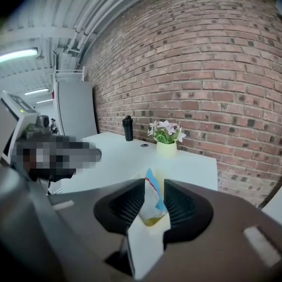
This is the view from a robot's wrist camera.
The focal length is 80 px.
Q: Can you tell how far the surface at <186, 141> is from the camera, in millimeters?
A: 474 mm.
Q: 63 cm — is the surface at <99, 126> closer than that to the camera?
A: Nope.
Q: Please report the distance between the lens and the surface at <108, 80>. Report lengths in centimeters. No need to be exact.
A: 85 cm.
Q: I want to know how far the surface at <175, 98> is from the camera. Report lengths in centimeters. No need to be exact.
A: 44 cm.
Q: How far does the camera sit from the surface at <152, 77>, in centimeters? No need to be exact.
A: 49 cm.
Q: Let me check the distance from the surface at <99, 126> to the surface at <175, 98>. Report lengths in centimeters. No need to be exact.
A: 128 cm.
